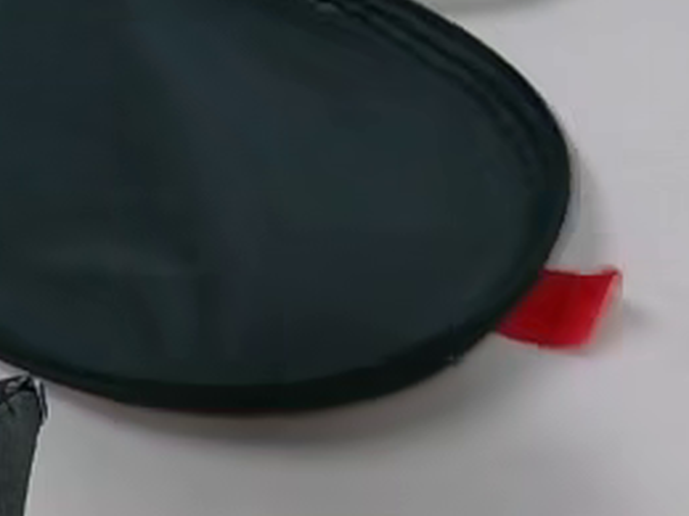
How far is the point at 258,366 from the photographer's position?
0.213 metres

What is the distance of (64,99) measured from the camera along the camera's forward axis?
0.853 feet

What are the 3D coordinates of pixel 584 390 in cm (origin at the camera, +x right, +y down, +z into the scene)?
(5.0, 2.8, 22.4)

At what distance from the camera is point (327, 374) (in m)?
0.213

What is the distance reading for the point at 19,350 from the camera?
210 millimetres

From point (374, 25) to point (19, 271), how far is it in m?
0.126

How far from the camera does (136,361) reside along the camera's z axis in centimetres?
21.1

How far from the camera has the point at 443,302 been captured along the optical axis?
9.08 inches

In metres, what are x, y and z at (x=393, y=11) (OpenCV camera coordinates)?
(0.013, -0.068, 0.297)

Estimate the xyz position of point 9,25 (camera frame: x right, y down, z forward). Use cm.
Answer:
(-9.0, -6.2, 27.7)

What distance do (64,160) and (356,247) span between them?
0.237 feet

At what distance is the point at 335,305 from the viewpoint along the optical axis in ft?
0.743

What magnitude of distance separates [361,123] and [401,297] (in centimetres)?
5.8

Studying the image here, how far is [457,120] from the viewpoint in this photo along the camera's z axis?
0.275 metres

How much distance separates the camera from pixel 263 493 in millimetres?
196
